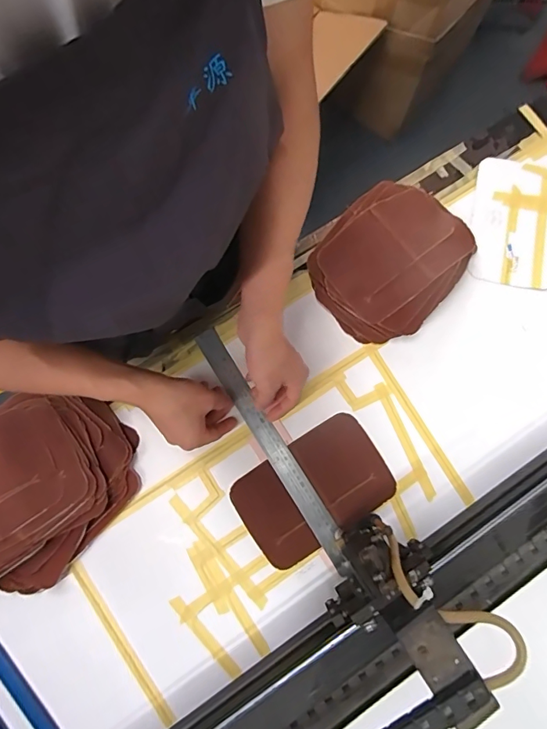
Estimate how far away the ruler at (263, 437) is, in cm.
59.4
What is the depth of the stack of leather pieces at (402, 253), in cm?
62.5
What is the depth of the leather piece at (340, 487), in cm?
60.0
